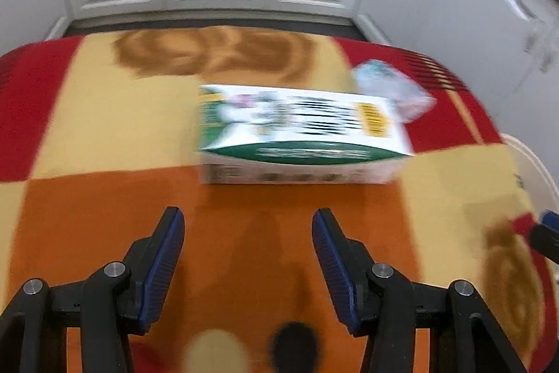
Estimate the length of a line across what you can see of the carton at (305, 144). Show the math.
True size ≈ 5.3 cm
Opposite edges: (305, 183), (306, 90)
Apparent size = √((306 - 305)² + (183 - 90)²) = 93 px
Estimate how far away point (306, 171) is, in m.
0.151
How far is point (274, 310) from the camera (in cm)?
12.7
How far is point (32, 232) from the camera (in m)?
0.132
